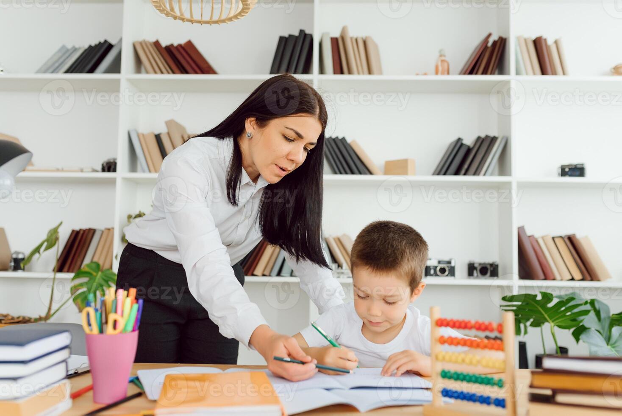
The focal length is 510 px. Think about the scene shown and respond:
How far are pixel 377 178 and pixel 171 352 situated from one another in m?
1.61

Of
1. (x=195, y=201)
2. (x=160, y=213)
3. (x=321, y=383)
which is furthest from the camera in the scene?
(x=160, y=213)

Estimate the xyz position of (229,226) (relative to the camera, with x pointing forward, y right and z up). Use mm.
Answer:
(1526, -246, -54)

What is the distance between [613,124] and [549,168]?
47 cm

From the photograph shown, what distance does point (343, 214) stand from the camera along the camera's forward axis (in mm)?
3121

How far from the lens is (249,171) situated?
4.88ft

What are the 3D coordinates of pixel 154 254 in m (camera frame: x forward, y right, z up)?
(1.54, -0.47, -0.14)

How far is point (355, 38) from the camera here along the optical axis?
2.98 m

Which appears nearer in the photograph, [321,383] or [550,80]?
[321,383]

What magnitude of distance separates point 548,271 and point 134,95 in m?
2.59

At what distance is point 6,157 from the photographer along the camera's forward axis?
971 millimetres

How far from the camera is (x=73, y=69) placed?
3.00 meters

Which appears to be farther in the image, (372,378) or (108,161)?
(108,161)

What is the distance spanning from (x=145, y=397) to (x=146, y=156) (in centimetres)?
224

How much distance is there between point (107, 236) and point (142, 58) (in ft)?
3.42

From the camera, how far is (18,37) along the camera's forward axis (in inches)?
129

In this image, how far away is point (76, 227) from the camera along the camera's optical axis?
3146mm

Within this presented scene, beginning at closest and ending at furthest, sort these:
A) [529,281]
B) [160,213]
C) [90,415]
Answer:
[90,415] → [160,213] → [529,281]

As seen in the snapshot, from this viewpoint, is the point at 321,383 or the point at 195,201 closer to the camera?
the point at 321,383

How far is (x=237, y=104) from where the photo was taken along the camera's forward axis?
3.22 meters

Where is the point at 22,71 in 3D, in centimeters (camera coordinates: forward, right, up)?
(324, -184, 87)

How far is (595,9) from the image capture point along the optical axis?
3.15 m

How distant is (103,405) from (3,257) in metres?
2.62
